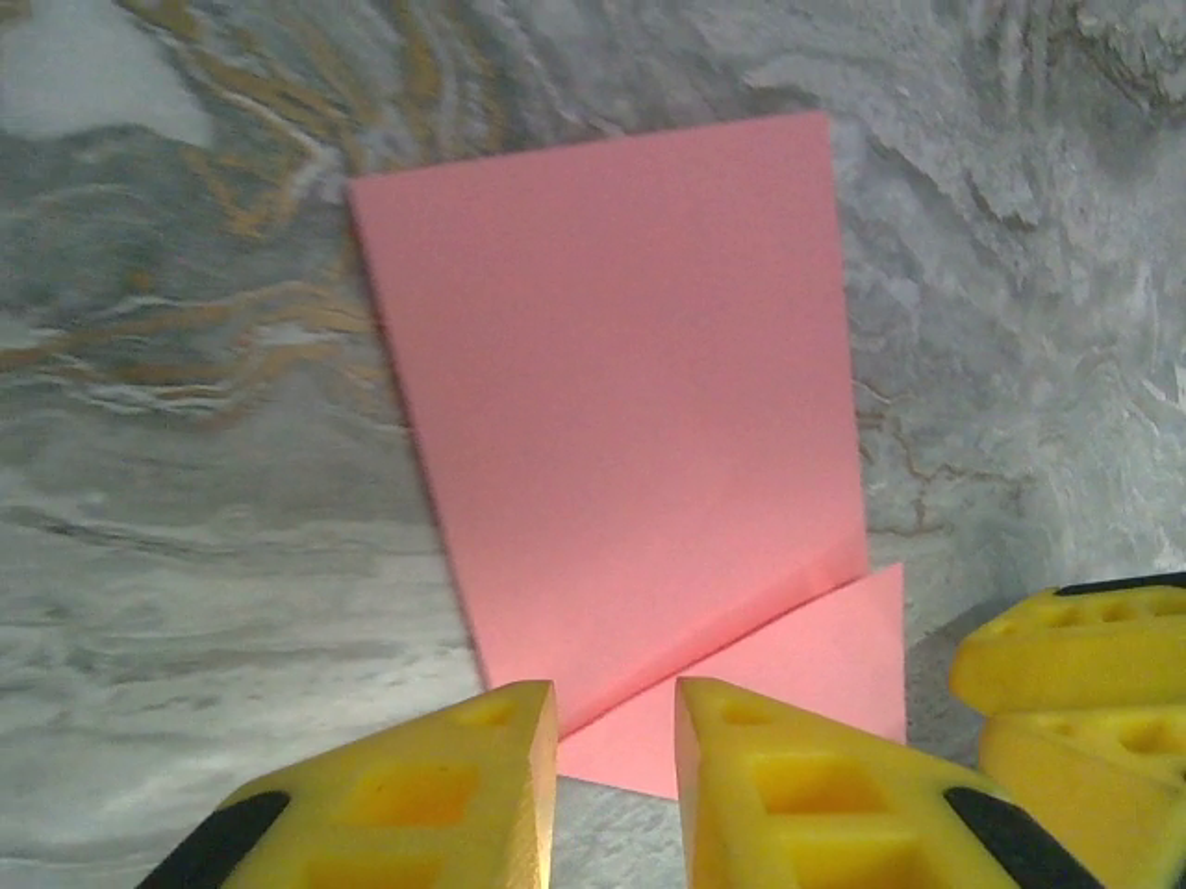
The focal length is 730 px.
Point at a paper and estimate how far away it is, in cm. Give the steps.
Pixel: (621, 408)
Edge pixels: (586, 146), (674, 678)
Size in pixels = √((674 − 586)² + (678 − 146)²) = 539 px
Real size ≈ 10.5 cm
Depth = focal length × real size / size in pixels = 730 × 10.5 / 539 = 14.2 cm
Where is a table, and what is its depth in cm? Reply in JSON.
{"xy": [169, 465], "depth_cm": 9.6}
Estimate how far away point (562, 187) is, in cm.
12.4
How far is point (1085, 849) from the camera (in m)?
0.140
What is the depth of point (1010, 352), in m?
0.211
